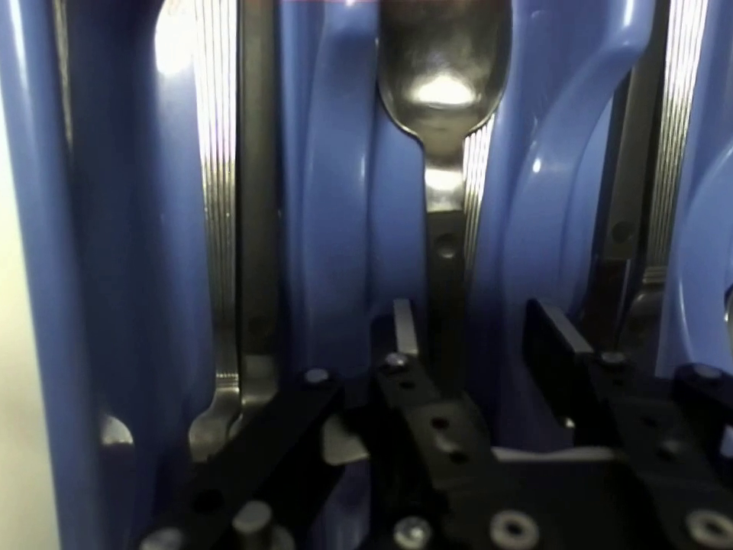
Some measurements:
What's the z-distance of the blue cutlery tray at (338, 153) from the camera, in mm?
149 mm
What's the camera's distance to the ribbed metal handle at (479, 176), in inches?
6.5 in
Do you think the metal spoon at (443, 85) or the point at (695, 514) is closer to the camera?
the point at (695, 514)
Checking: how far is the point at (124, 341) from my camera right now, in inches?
5.6 in
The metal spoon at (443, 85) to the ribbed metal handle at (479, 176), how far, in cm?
3.0 cm
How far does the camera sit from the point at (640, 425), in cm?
9.4 cm
